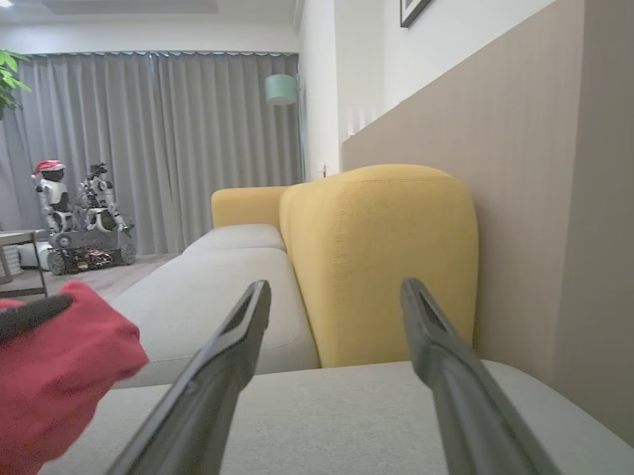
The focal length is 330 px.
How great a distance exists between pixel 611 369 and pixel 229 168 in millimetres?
3673

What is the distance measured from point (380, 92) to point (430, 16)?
54.6 cm

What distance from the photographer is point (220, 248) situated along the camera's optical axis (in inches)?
66.38

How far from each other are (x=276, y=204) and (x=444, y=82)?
7.313ft

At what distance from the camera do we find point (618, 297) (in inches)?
18.73

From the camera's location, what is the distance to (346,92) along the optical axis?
6.130ft

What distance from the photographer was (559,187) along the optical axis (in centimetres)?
46.1

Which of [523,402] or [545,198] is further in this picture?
[545,198]

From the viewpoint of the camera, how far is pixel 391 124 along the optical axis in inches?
44.20

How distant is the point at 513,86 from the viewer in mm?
546

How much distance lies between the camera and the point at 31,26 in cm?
323.7

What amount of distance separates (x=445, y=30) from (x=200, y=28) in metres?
3.09

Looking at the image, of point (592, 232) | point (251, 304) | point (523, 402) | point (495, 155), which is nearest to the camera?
point (251, 304)

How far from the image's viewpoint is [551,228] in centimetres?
47.5

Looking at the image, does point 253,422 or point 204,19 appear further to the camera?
point 204,19

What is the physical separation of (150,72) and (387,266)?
3.88 metres

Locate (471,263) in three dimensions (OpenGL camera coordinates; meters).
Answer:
(0.294, -0.050, -0.602)

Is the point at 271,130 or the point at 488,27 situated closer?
the point at 488,27

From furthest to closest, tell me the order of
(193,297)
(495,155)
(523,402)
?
(193,297)
(495,155)
(523,402)

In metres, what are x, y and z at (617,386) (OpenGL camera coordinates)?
(0.519, -0.256, -0.502)

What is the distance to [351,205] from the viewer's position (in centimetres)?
58.0

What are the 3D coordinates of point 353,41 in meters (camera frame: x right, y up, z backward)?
(0.203, 1.073, -1.855)

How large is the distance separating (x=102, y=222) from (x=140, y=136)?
1.02m
